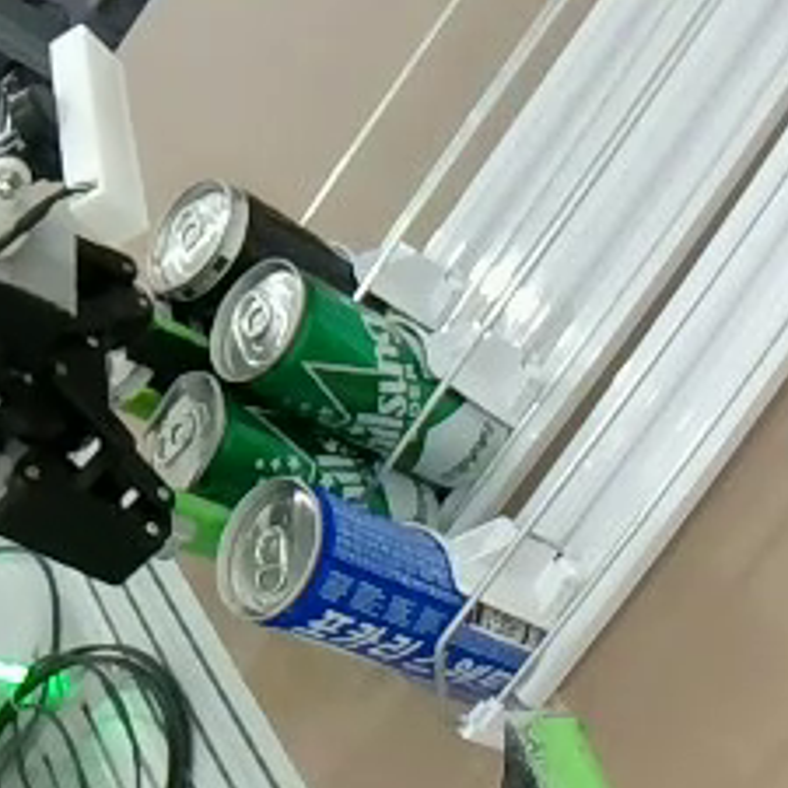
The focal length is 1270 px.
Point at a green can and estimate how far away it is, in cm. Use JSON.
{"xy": [334, 365], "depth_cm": 48.3}
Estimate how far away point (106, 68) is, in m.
0.40
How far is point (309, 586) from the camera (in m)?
0.42
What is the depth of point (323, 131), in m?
0.76
